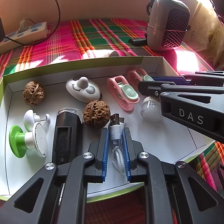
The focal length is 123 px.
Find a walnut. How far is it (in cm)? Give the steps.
Location: (96, 114)
Opposite edges: (94, 128), (98, 99)
Apparent size = sqrt((98 - 94)**2 + (128 - 99)**2) = 29 px
Physical size ~ 3.0 cm
Depth = focal length * physical size / apparent size = 123 * 3.0 / 29 = 12.7 cm
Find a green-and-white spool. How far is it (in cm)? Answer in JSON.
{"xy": [28, 141], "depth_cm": 8.5}
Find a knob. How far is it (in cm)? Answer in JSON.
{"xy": [82, 88], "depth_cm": 13.3}
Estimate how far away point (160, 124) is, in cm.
14.6
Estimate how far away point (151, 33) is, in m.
0.224
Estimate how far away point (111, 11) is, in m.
0.357
